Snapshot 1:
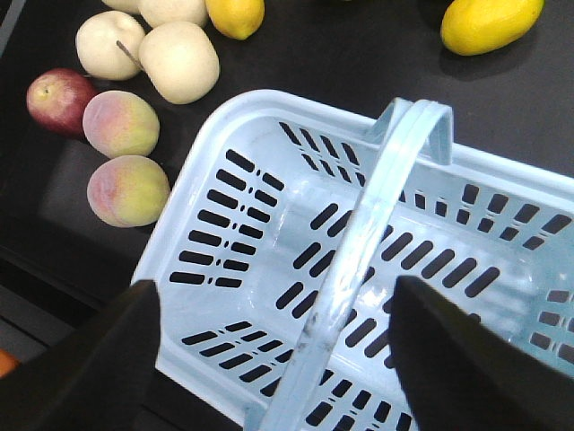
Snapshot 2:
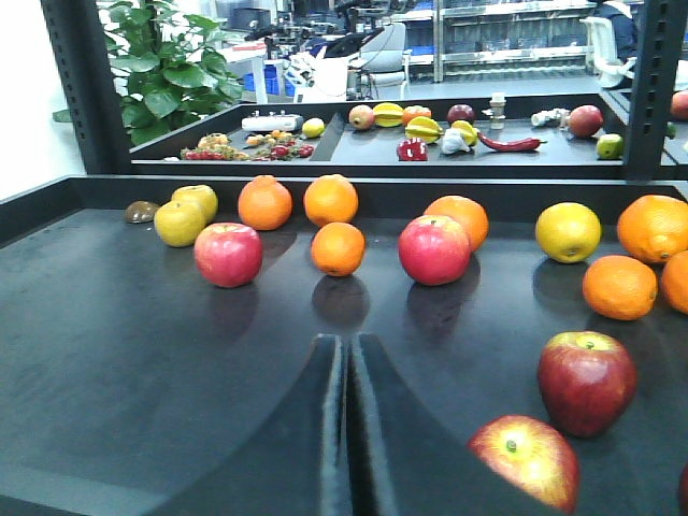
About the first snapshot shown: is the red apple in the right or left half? left
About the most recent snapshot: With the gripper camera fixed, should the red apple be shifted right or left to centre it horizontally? right
